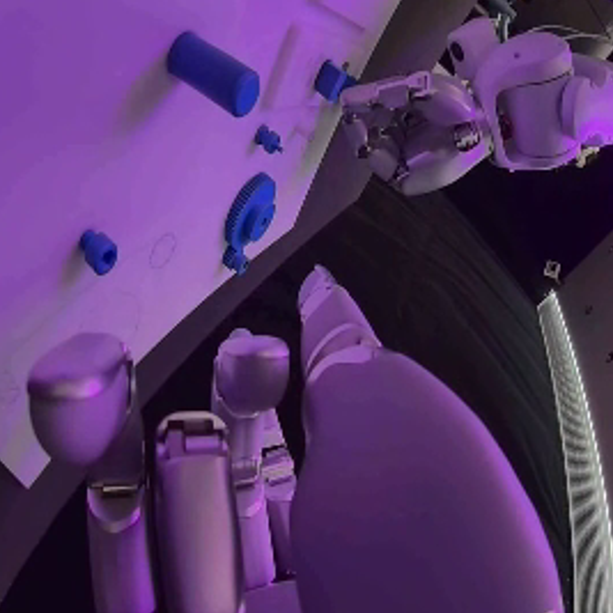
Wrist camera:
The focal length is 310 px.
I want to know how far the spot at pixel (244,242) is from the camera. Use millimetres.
It's roughly 282 millimetres from the lens.
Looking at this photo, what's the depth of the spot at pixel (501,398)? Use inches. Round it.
52 inches, roughly.
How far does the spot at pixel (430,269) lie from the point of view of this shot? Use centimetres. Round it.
Roughly 156 centimetres.
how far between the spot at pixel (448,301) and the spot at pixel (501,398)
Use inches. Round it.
About 19 inches.
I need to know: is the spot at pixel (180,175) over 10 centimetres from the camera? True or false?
true
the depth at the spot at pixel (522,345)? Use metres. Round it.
Depth: 1.70 metres.
